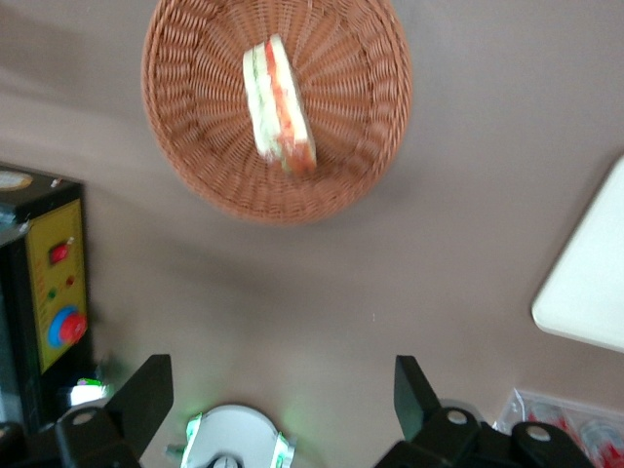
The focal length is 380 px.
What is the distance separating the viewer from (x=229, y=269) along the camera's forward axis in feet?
1.839

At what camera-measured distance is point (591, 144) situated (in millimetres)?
446

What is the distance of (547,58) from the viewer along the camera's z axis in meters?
0.416

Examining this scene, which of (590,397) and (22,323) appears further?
(590,397)

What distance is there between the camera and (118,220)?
54.6cm

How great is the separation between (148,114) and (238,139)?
0.104 m

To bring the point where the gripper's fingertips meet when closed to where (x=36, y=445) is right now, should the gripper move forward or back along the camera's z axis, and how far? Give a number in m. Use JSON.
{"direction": "back", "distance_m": 0.062}

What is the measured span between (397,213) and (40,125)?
48.9 cm

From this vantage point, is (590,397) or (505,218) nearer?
(505,218)

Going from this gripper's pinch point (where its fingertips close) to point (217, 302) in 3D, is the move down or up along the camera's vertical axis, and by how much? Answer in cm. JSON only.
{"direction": "down", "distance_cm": 4.6}

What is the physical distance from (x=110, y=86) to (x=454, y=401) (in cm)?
68.5

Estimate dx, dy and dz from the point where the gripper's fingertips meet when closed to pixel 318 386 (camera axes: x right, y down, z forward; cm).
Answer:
(1.8, 19.5, 47.0)

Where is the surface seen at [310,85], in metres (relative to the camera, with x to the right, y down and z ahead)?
(-0.005, -0.179, 0.438)

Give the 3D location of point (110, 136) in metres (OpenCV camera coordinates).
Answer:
(-0.270, -0.136, 0.498)

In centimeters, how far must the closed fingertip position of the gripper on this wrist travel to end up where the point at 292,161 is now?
25.1

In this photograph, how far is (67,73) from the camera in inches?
18.59

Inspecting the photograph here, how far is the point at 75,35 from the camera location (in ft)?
1.490

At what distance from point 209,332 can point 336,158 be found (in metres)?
0.350

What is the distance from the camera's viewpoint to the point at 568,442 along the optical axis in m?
0.094

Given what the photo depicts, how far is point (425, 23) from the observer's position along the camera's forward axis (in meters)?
0.413

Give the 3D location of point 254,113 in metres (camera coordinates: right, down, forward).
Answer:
(-0.059, -0.123, 0.371)

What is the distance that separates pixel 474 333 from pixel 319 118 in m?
0.386

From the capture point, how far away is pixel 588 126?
439 mm

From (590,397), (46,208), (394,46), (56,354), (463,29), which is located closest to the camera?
(394,46)

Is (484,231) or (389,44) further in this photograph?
(484,231)

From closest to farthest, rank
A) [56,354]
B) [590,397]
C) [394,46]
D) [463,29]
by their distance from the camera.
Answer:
[394,46] → [463,29] → [56,354] → [590,397]

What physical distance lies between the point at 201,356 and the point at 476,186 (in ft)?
1.637
